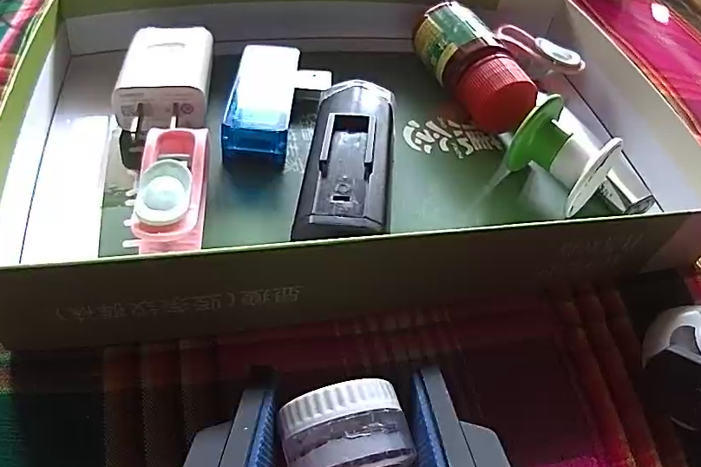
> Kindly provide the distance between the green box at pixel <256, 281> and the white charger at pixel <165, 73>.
9.3 cm
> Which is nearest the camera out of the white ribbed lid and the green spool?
The white ribbed lid
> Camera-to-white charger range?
16.9 cm
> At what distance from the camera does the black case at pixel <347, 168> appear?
14.9 cm
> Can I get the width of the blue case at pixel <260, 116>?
2.1 cm
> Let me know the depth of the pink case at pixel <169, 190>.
13.4 cm
